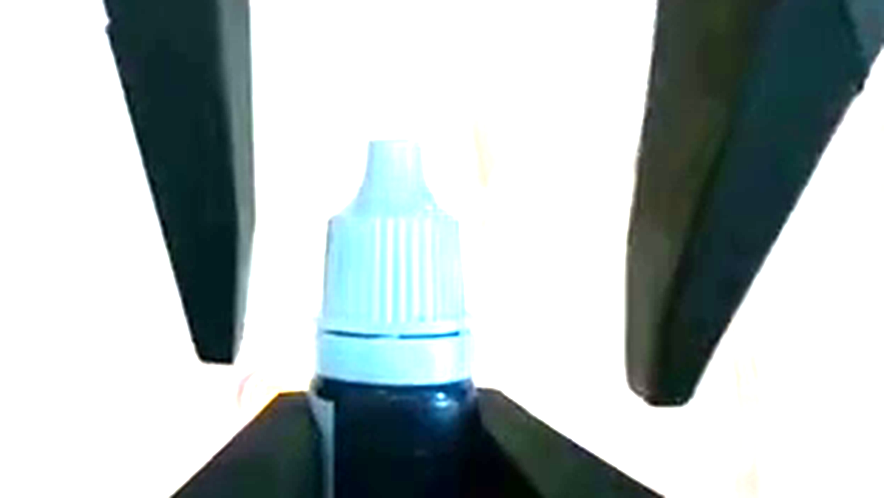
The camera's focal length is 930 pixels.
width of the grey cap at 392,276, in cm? 1.4 cm
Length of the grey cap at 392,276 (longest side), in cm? 2.6 cm
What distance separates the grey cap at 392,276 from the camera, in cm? 9.3 cm
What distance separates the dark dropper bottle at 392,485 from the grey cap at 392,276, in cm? 2.1 cm
